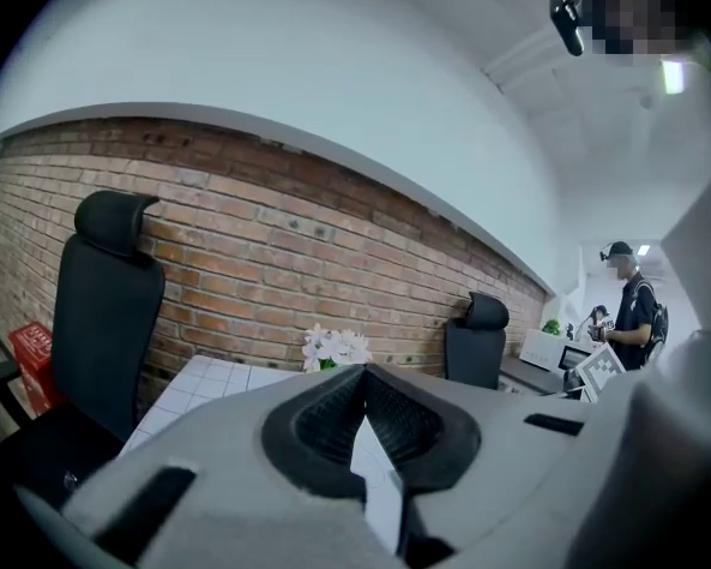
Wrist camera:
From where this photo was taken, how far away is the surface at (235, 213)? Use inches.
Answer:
18 inches
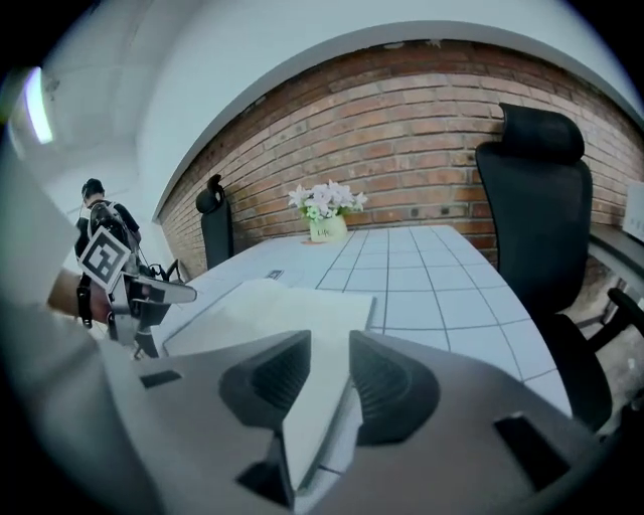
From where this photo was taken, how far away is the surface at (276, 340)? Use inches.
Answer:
3 inches
